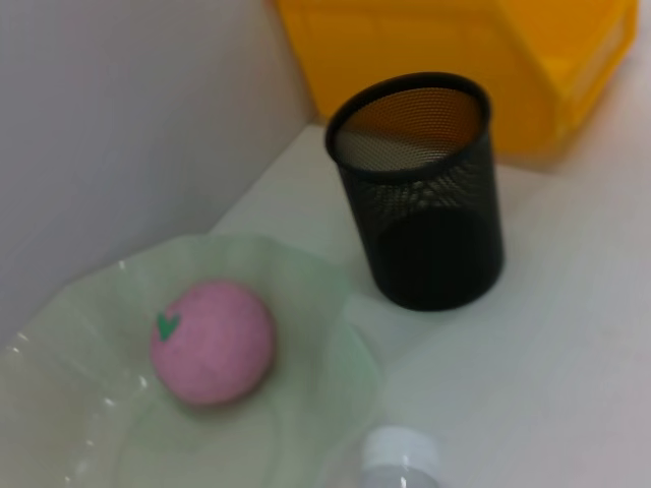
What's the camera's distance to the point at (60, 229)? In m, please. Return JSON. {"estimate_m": 0.357}
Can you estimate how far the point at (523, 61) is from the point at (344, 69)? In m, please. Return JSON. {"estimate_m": 0.138}
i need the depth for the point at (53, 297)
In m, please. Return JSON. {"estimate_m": 0.358}
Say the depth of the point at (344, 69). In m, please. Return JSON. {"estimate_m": 0.445}
